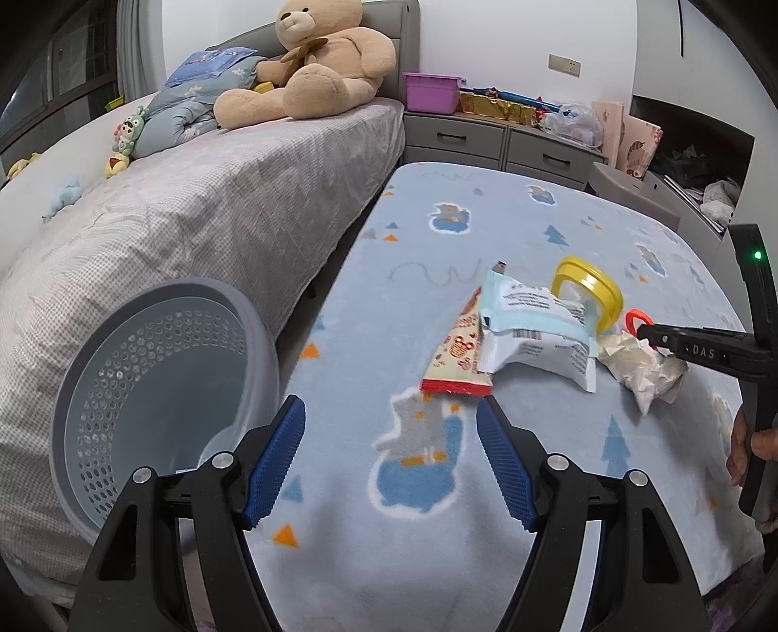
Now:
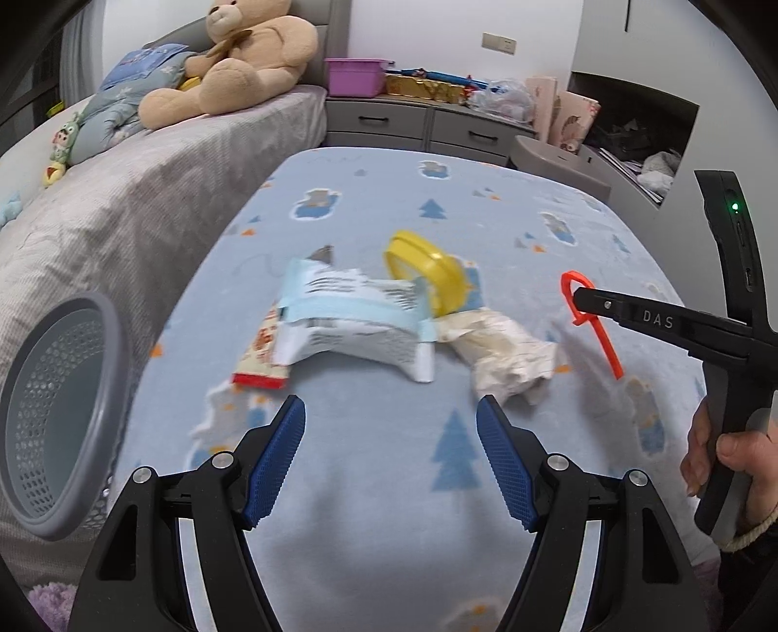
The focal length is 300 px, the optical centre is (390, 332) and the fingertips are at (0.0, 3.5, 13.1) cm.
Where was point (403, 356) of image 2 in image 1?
[583, 368]
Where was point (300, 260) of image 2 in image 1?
[494, 273]
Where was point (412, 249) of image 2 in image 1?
[585, 273]
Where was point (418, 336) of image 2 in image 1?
[588, 351]
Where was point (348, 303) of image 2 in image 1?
[548, 318]
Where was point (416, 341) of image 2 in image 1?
[587, 356]
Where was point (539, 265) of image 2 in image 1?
[645, 294]
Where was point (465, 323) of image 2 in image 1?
[614, 342]
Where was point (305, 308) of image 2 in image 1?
[509, 319]
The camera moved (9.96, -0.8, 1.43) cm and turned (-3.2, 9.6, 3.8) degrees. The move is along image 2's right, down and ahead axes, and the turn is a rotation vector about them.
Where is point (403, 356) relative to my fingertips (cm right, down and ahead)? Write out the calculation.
Same point in image 1: (583, 368)
Lens distortion: too large to triangulate
Estimated depth ≈ 19.4 cm
Right of the camera = (x − centre x) × depth ÷ focal length = (403 − 390) × 19.4 ÷ 300 = 0.8 cm
Down from the camera = (y − centre y) × depth ÷ focal length = (356 − 332) × 19.4 ÷ 300 = 1.6 cm
From the fingertips = (right, down, depth) − fingertips = (0.8, 1.6, 19.4) − (0.0, 3.5, 13.1) = (0.8, -1.9, 6.3) cm
Between the fingers? no
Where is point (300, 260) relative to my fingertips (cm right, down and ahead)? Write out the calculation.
Same point in image 1: (494, 273)
Lens distortion: too large to triangulate
Estimated depth ≈ 20.0 cm
Right of the camera ≈ -6.4 cm
Down from the camera ≈ -5.0 cm
From the fingertips = (right, down, depth) − fingertips = (-6.4, -5.0, 20.0) − (0.0, 3.5, 13.1) = (-6.4, -8.5, 6.9) cm
Between the fingers? no
